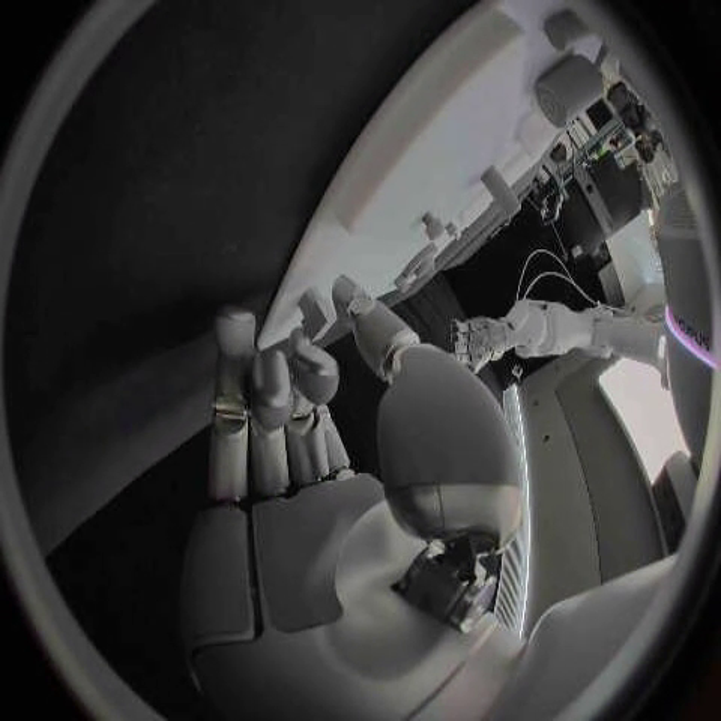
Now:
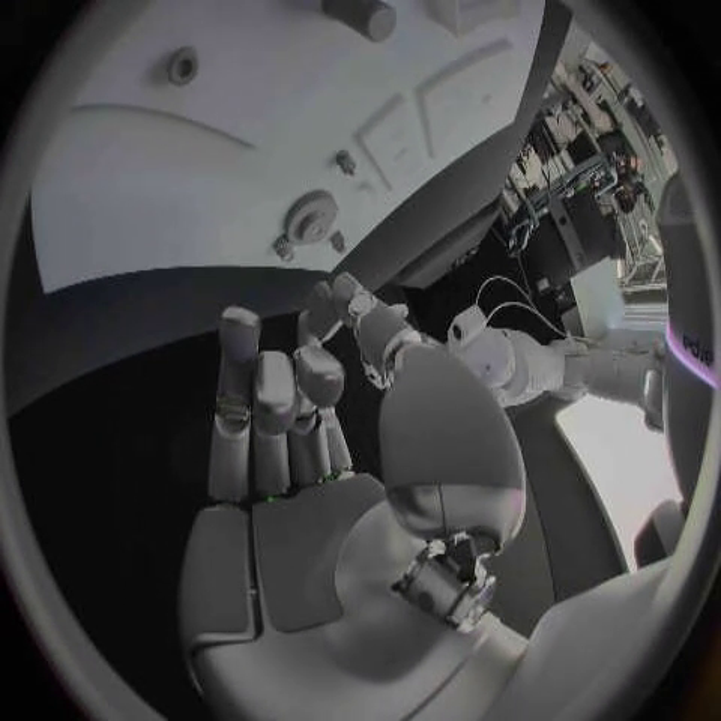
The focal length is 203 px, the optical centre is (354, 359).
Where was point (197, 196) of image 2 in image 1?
[381, 269]
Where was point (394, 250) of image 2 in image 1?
[453, 253]
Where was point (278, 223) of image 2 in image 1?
[404, 269]
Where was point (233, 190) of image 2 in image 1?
[397, 261]
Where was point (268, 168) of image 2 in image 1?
[417, 246]
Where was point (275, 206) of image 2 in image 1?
[408, 262]
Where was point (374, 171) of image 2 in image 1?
[462, 224]
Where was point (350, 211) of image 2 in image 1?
[440, 247]
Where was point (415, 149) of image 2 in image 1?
[488, 205]
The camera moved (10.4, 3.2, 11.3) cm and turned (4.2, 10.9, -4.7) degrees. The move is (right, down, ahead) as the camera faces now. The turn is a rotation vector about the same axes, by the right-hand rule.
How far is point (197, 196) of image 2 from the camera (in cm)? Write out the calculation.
Same point in image 1: (381, 269)
Lens distortion: too large to triangulate
Depth by eye ~ 9.8 cm
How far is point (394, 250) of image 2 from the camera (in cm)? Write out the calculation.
Same point in image 1: (453, 253)
Lens distortion: too large to triangulate
Depth by eye ~ 48.2 cm
